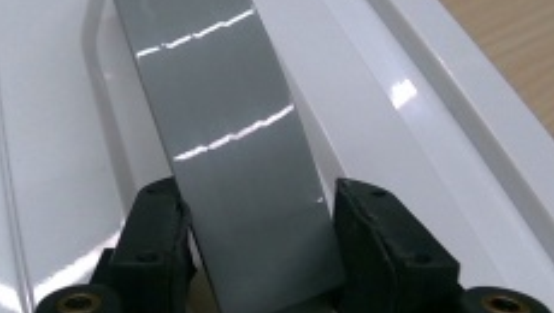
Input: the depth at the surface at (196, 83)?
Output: 9.3 centimeters.
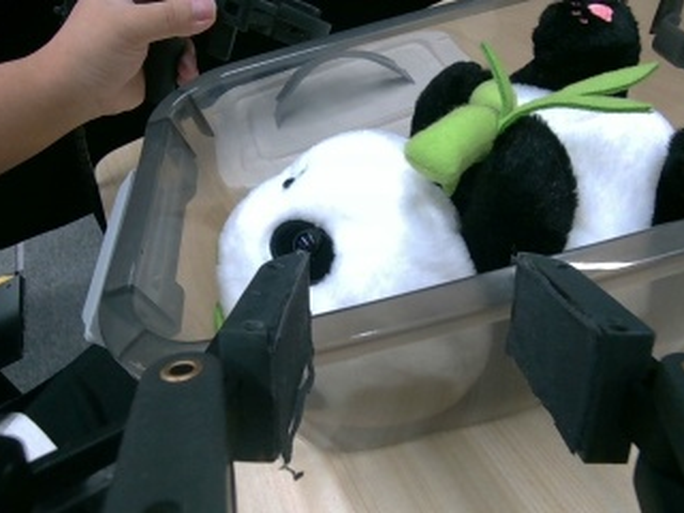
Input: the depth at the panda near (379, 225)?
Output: 17.2 centimeters.
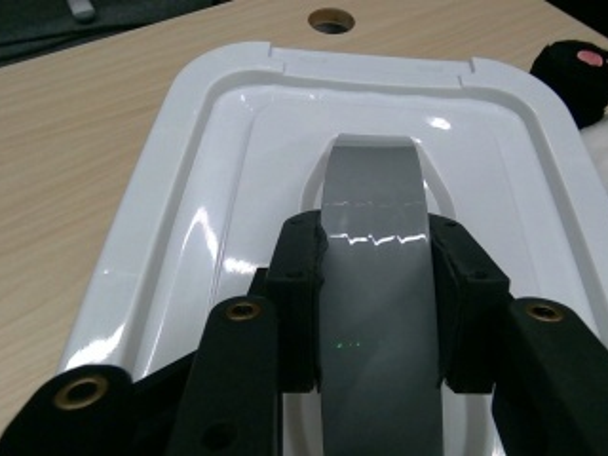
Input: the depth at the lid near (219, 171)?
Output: 15.6 centimeters.
